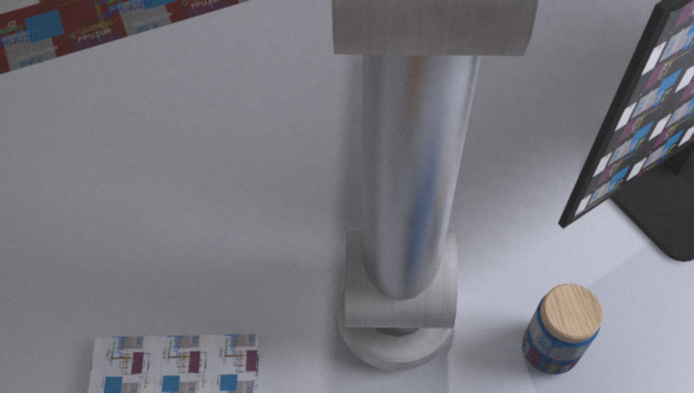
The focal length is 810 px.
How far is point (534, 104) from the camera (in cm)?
105.6
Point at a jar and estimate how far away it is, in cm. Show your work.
Location: (562, 328)
Edges: (533, 314), (590, 343)
Apparent size = √((590 - 533)² + (343 - 314)²) = 64 px
Actual size ≈ 6.1 cm
Distance = focal length · actual size / apparent size = 810 · 6.1 / 64 = 77.2 cm
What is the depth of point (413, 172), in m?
0.580
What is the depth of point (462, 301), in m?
0.919
